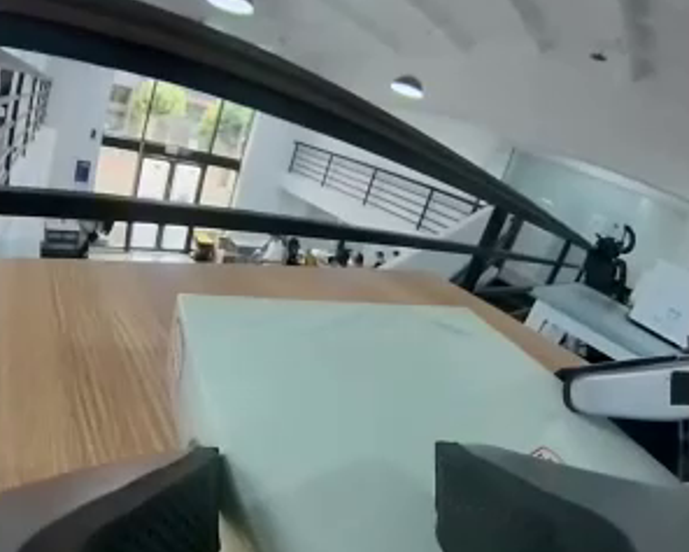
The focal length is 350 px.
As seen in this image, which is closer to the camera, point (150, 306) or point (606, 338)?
point (150, 306)

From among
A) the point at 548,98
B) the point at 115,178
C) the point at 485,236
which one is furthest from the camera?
the point at 115,178

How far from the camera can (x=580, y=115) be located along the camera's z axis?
4627mm

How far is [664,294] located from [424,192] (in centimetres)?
595.5

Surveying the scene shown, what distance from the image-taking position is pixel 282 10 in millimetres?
5662

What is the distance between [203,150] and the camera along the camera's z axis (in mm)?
7830

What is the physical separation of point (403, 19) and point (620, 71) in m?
3.609

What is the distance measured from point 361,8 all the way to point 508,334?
6.670 m

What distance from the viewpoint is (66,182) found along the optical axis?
19.162ft

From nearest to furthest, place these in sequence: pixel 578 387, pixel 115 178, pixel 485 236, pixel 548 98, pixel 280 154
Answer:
pixel 578 387
pixel 485 236
pixel 548 98
pixel 115 178
pixel 280 154

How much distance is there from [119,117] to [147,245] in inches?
120.24

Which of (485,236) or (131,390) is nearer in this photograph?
(131,390)

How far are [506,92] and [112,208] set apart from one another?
21.325ft

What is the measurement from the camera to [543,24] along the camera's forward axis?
4067mm

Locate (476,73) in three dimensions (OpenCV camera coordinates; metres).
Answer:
(2.346, -3.586, 5.556)

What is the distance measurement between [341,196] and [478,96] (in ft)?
12.193

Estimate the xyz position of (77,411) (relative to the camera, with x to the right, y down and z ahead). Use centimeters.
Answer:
(-16.6, 8.5, 18.1)

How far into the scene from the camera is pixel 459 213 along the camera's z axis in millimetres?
6388

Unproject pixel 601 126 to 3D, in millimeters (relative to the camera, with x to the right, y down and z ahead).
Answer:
(3910, -2247, 4459)

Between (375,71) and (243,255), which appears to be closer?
(375,71)

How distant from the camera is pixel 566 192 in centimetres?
550.5

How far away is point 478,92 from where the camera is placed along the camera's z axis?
559.5cm

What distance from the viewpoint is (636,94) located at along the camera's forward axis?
3.997m
